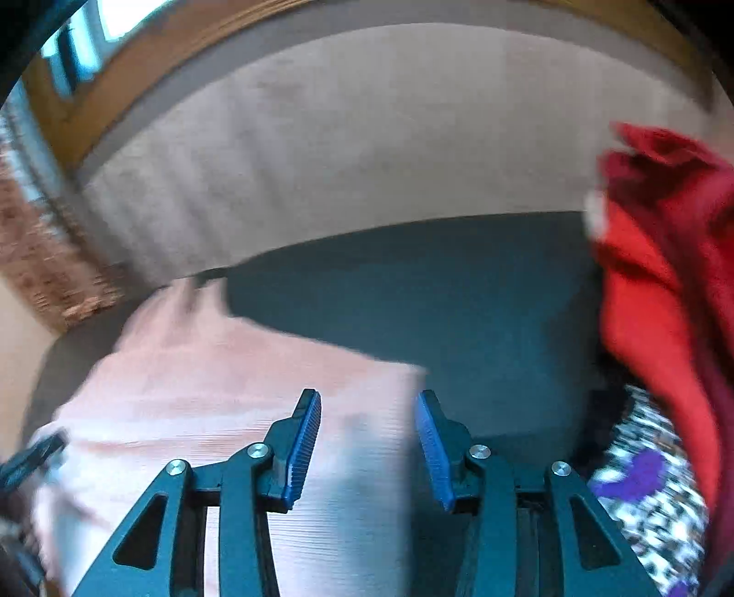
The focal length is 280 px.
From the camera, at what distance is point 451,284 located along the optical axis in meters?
0.237

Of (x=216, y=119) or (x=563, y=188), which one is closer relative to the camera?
(x=216, y=119)

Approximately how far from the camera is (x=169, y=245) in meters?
0.503

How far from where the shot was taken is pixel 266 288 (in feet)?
0.923

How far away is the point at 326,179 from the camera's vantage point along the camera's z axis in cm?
42.3

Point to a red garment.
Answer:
[661, 285]

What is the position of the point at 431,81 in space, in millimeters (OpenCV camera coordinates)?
(96, -338, 294)

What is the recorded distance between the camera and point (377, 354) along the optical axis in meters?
0.207

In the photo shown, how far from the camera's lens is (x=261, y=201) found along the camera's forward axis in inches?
17.64

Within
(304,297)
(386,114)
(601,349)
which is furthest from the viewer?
(386,114)

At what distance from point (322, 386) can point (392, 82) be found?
404 millimetres

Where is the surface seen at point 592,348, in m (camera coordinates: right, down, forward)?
(0.174, 0.025, 0.163)

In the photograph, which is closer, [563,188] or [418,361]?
[418,361]

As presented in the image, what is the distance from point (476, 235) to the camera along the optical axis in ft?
0.885

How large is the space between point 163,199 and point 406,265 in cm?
49.6

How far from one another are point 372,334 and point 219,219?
43.1cm

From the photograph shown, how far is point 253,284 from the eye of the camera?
0.291 meters

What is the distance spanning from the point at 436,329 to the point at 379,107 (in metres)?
0.338

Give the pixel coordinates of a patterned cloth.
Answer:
(651, 487)
